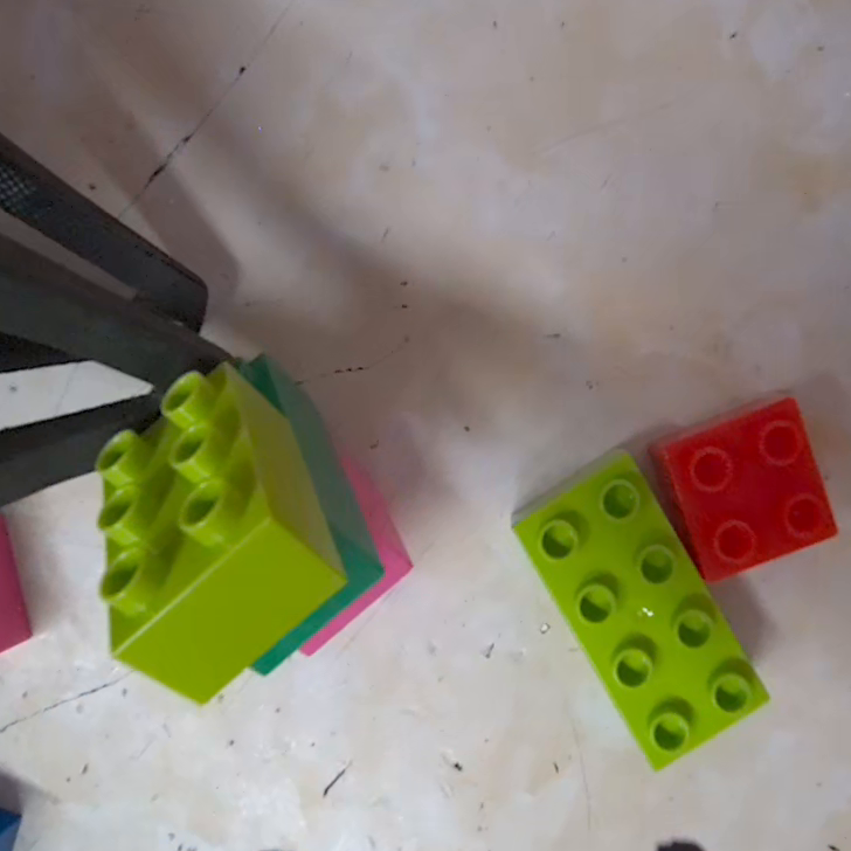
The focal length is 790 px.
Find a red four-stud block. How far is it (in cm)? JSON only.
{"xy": [742, 476], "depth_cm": 18.0}
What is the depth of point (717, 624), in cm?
18.0
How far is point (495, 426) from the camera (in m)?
0.200
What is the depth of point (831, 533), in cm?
17.8
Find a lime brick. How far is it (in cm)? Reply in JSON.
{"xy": [602, 545], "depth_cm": 18.1}
